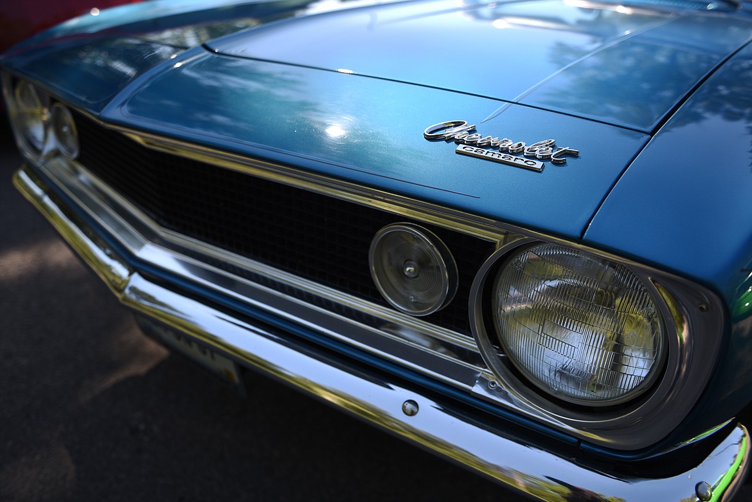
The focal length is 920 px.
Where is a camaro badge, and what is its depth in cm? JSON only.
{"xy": [503, 146], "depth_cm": 97.8}
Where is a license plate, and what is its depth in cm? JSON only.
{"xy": [195, 352], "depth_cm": 126.3}
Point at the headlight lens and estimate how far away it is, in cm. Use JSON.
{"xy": [578, 325], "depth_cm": 94.0}
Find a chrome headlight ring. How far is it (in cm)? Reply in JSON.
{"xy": [657, 390], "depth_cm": 89.1}
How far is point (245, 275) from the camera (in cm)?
123.3
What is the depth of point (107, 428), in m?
1.482
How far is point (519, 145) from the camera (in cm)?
97.5
